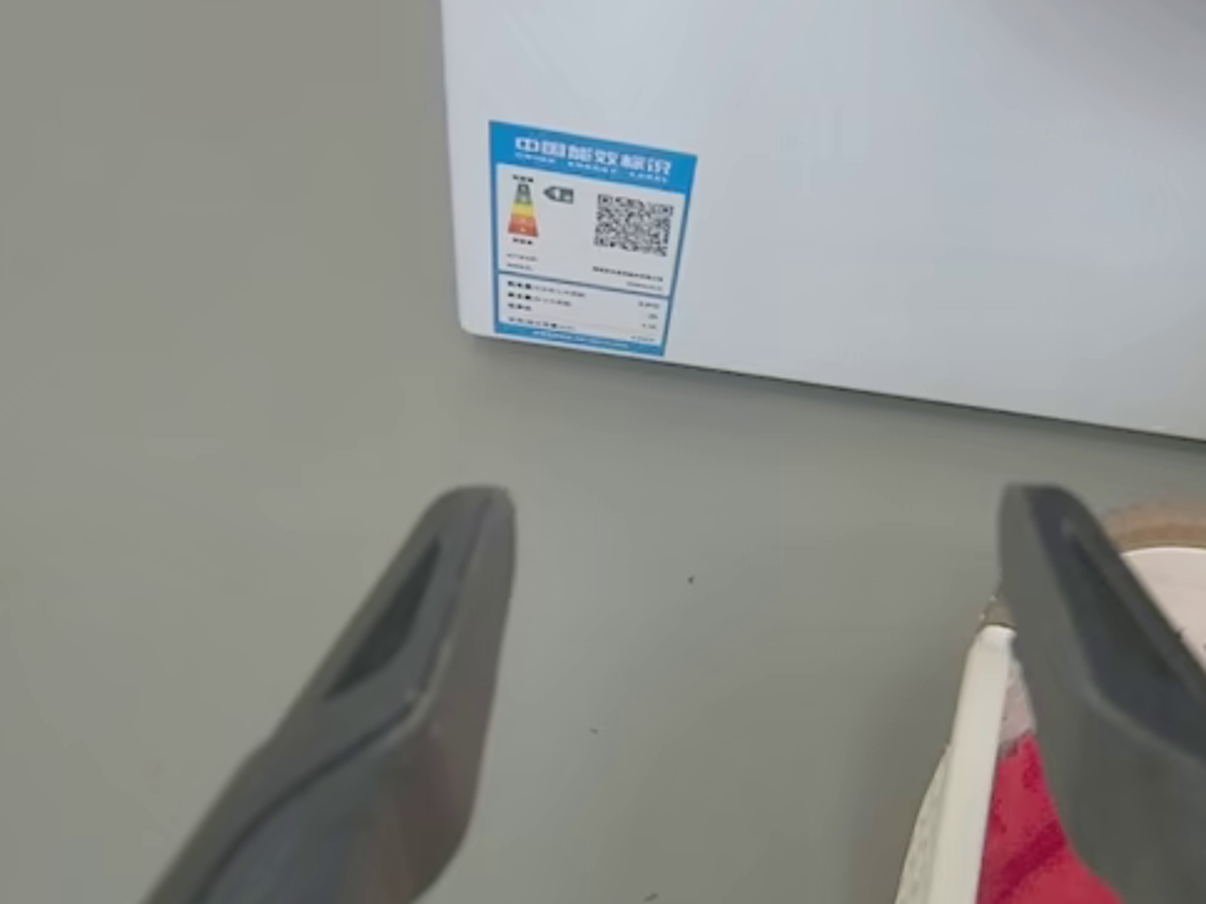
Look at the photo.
To grasp the blue-edged label, what opening width is needed? Tell me briefly.
To grasp the blue-edged label, the gripper must open about 6.3 cm.

